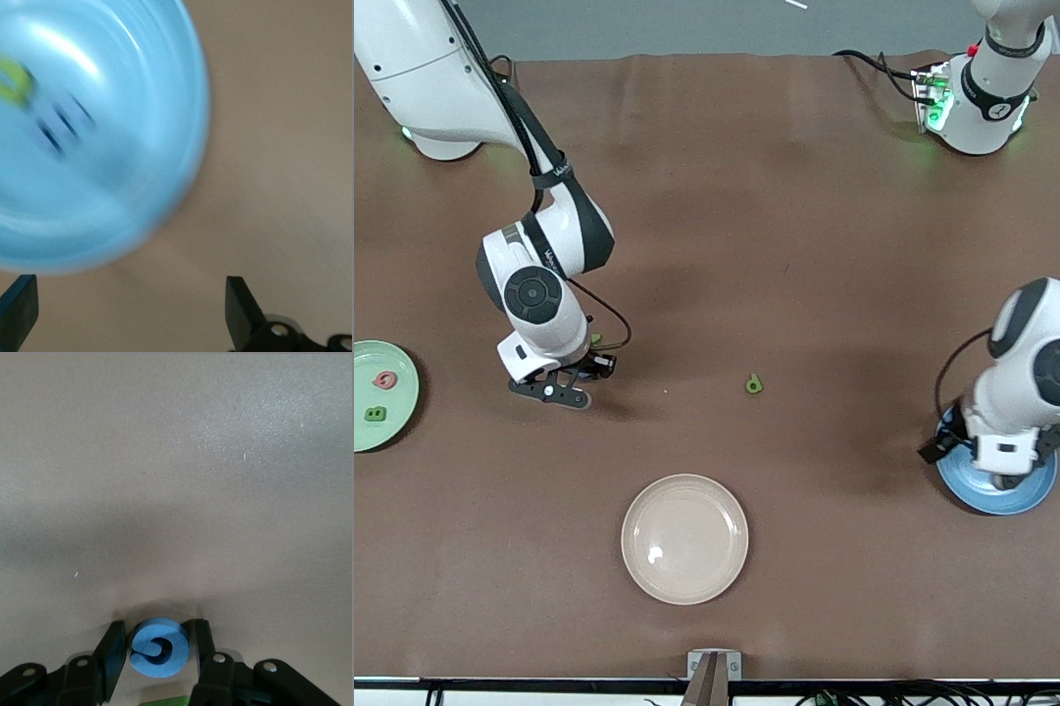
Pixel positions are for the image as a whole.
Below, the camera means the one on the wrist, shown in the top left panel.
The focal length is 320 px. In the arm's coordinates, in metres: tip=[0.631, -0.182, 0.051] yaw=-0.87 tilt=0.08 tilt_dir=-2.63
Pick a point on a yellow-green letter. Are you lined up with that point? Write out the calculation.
Yellow-green letter: at (20, 80)
Going straight down, the gripper lands at: (137, 250)
Offset right in the picture ≈ -0.066 m
Offset up in the picture ≈ 0.112 m
Picture right, in the arm's axes = (cos(yaw), sin(yaw)) = (cos(-0.87), sin(-0.87)) = (0.645, -0.764)
Picture up, in the arm's axes = (-sin(yaw), cos(yaw)) = (0.764, 0.645)
Move = offset right · picture right + offset up · picture up = -0.066 · (0.645, -0.764) + 0.112 · (0.764, 0.645) = (0.043, 0.123) m
New position = tip + move = (0.631, -0.182) + (0.043, 0.123) = (0.674, -0.059) m
Length of the move = √(0.043² + 0.123²) = 0.130 m
Lined up (within 0.02 m)? 0.130 ≥ 0.02, so no
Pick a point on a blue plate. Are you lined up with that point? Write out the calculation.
Blue plate: at (133, 78)
Going straight down, the gripper lands at: (137, 250)
Offset right in the picture ≈ 0.001 m
Offset up in the picture ≈ 0.112 m
Picture right, in the arm's axes = (cos(yaw), sin(yaw)) = (cos(-0.87), sin(-0.87)) = (0.645, -0.764)
Picture up, in the arm's axes = (-sin(yaw), cos(yaw)) = (0.764, 0.645)
Move = offset right · picture right + offset up · picture up = 0.001 · (0.645, -0.764) + 0.112 · (0.764, 0.645) = (0.086, 0.071) m
New position = tip + move = (0.631, -0.182) + (0.086, 0.071) = (0.717, -0.111) m
Length of the move = √(0.086² + 0.071²) = 0.112 m
Lined up (within 0.02 m)? 0.112 ≥ 0.02, so no
